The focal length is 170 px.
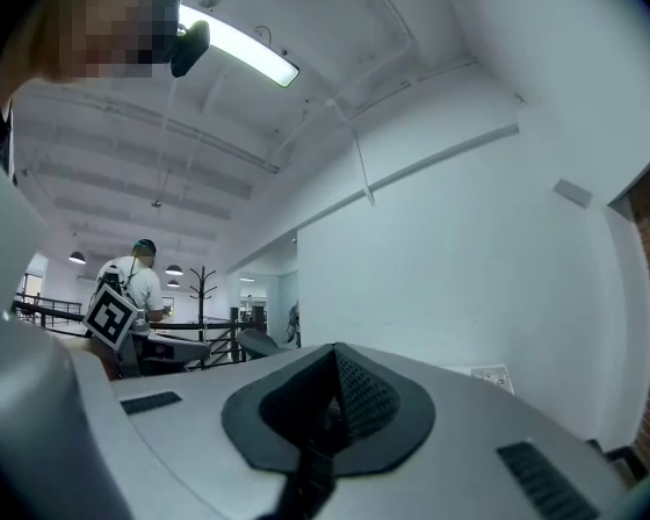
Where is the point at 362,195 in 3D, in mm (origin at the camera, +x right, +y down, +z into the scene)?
(336, -581, 1494)

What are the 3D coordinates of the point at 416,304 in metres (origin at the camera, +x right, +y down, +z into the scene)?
(0.597, 0.297, 1.049)

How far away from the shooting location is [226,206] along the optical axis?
388.2 centimetres

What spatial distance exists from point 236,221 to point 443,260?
4.32 metres

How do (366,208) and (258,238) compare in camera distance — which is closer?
(366,208)

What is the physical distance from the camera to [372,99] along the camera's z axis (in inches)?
57.51

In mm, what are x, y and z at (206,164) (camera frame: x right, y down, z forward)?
(-2181, -1723, 2626)

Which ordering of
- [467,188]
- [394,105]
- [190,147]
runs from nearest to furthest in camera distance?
[467,188] → [394,105] → [190,147]

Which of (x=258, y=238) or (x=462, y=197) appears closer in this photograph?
(x=462, y=197)

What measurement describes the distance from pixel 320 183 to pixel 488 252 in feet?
5.58

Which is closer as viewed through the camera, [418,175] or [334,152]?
[418,175]

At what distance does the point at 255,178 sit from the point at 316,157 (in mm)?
1703

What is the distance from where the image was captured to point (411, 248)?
112.8 cm

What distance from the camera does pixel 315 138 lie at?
2.14m

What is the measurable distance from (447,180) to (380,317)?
1.09m

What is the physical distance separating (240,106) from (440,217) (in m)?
2.56

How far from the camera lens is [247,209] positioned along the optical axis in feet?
11.54

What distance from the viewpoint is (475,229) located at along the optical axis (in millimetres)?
842

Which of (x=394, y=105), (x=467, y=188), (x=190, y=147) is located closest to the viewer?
(x=467, y=188)

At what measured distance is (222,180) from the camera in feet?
10.12

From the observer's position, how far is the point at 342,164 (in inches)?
66.68

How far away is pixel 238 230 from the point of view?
375.3 centimetres

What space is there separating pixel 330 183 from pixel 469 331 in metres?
1.76
